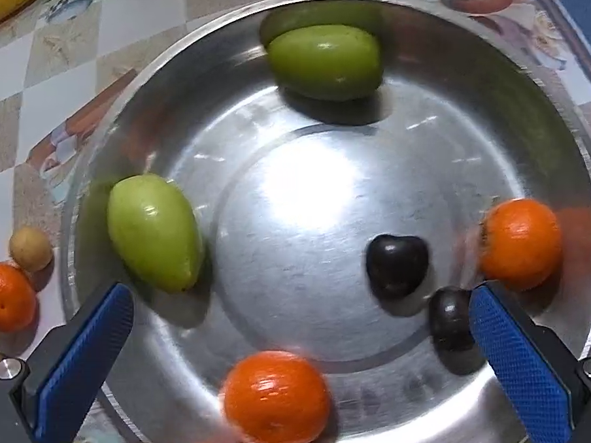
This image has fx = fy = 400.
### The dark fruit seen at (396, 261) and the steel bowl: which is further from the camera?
steel bowl

